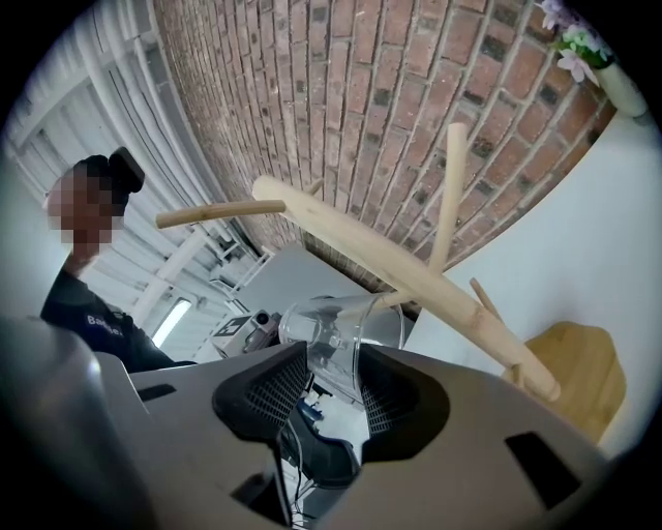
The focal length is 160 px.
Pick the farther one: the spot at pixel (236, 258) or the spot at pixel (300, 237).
spot at pixel (236, 258)
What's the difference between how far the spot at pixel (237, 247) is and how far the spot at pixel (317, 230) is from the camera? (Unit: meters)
1.884
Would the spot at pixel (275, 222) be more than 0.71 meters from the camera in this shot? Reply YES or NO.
YES
